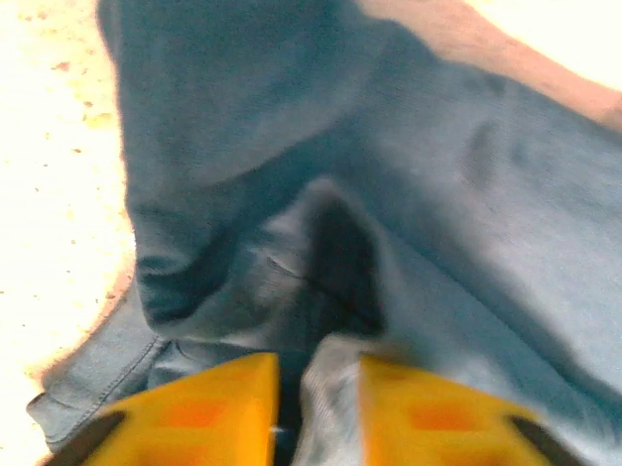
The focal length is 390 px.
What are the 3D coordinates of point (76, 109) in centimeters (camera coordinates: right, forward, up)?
(-6.2, 10.1, 3.3)

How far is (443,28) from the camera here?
9.6 cm

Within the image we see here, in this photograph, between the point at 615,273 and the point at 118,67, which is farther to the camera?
the point at 615,273

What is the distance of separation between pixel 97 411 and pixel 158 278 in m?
0.077

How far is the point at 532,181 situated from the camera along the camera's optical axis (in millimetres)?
109

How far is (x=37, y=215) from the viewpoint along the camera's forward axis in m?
0.116

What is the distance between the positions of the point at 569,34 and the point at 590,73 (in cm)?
1.3

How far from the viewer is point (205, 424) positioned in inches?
2.53

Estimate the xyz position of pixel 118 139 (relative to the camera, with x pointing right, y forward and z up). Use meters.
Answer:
(-0.053, 0.106, 0.026)

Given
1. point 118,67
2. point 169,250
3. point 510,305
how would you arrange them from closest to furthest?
1. point 118,67
2. point 169,250
3. point 510,305

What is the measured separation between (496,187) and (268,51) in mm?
72

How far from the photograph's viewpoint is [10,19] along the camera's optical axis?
90 millimetres

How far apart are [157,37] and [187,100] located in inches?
0.57

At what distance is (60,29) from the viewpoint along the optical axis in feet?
0.300

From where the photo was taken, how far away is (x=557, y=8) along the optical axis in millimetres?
96

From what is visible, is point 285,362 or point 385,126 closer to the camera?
point 385,126

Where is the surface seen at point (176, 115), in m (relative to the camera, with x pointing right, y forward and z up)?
(-0.032, 0.092, 0.028)

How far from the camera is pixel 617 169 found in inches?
4.21

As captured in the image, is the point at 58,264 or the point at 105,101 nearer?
the point at 105,101

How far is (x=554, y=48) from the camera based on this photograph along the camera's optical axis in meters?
0.100

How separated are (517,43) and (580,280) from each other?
79mm

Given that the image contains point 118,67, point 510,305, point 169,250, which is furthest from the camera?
point 510,305
